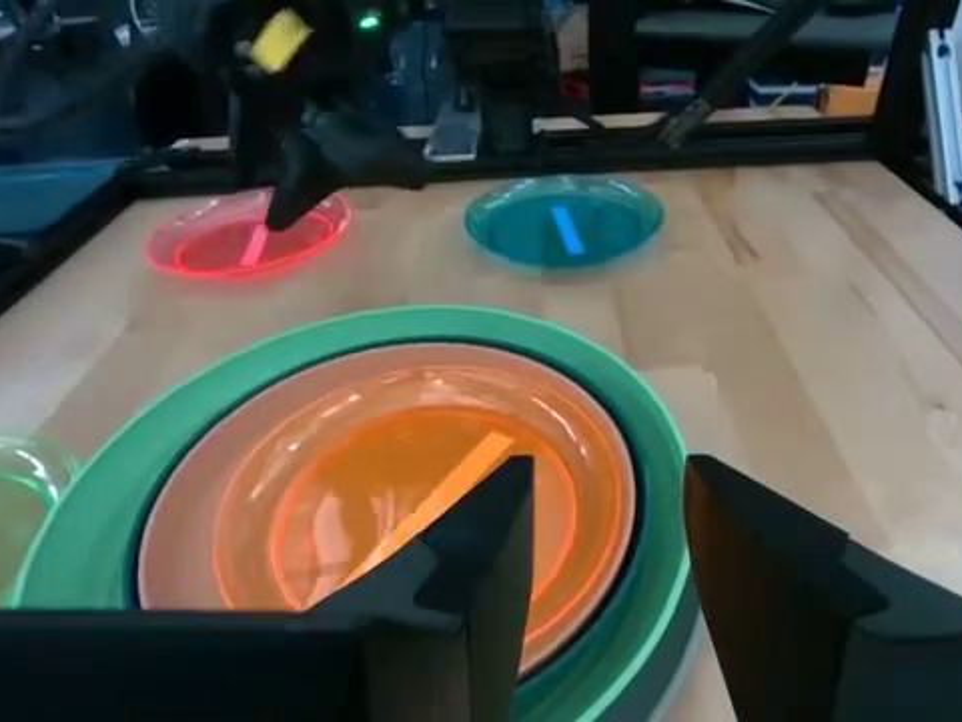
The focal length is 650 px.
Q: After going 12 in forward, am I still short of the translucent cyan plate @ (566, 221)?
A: yes
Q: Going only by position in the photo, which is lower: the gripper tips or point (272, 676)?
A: point (272, 676)
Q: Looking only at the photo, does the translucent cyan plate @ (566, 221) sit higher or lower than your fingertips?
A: higher
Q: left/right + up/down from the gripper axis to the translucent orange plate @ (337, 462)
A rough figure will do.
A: left 0.10 m and down 0.08 m
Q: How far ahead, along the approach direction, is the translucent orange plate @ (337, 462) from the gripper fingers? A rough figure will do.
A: 0.16 m
